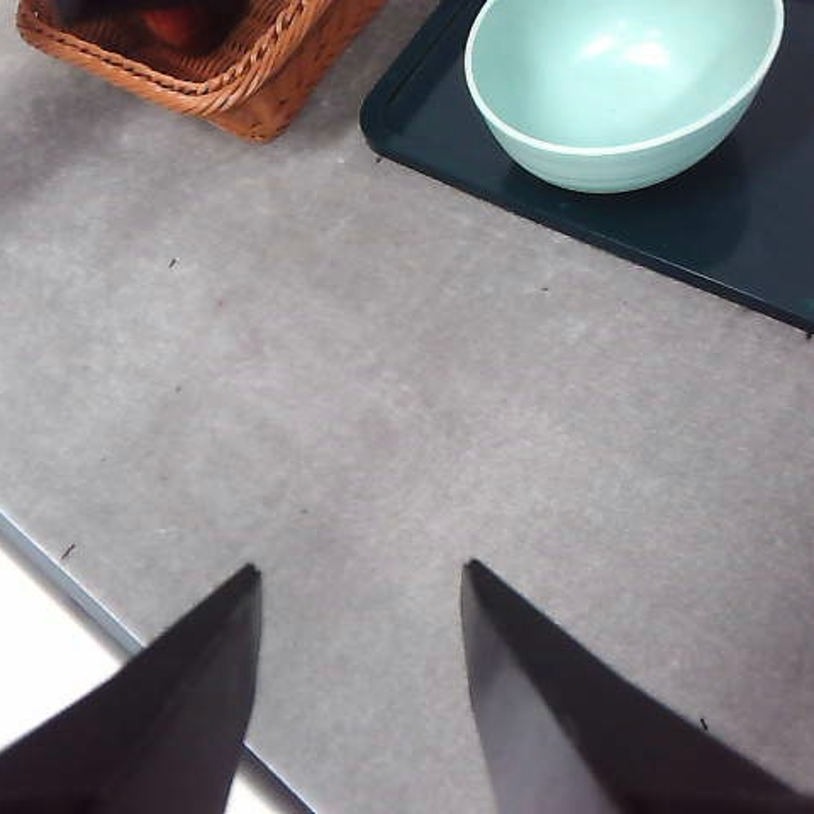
Query: In the wrist camera image, does the basket near (251, 85) need to be moved right or left to be at the dark tray near (775, 224)?
Result: Right.
Query: Tell me whether the dark tray near (775, 224) is left or right of the teal bowl near (606, 94) in the image.
Result: Right.
